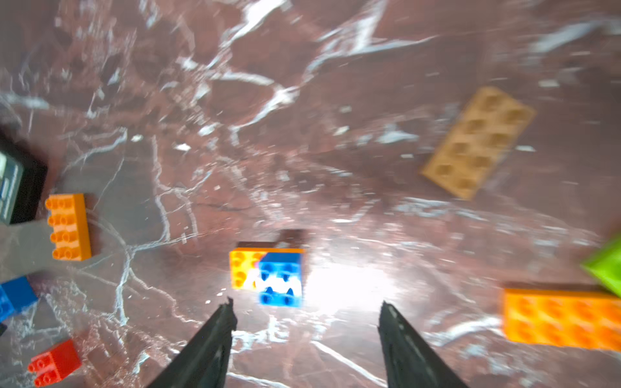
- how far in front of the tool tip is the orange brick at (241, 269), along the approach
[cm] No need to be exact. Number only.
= 8
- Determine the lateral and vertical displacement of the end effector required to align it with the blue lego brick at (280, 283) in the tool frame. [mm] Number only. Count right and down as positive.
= -19, 40
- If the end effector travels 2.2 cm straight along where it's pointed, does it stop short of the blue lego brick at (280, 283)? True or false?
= true
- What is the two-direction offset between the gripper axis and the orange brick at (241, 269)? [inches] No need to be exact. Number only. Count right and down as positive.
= -2, 2
